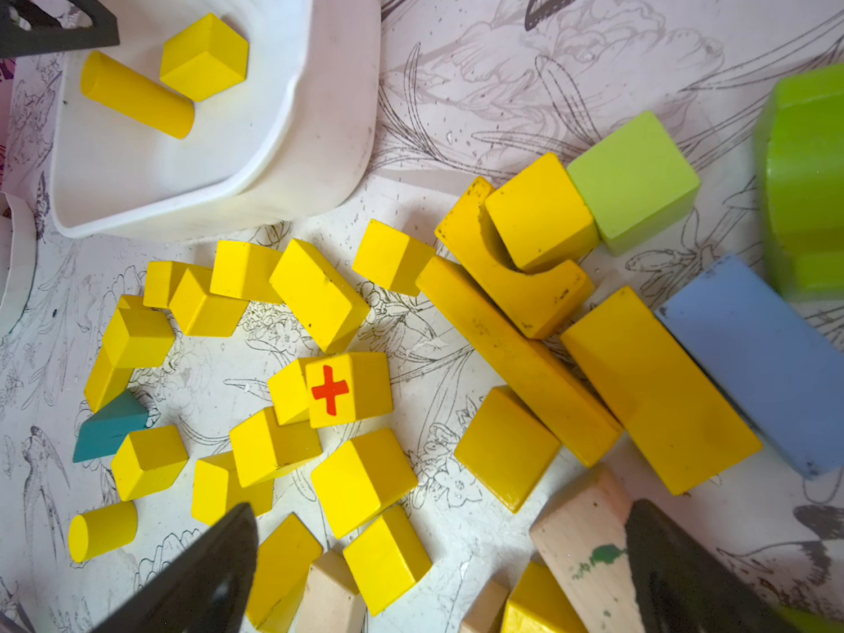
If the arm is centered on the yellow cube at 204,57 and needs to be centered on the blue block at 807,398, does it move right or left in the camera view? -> right
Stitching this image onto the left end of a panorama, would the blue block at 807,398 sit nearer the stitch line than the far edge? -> yes
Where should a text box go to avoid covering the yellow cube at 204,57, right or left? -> right
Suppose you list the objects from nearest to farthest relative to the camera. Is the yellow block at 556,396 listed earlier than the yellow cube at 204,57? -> yes
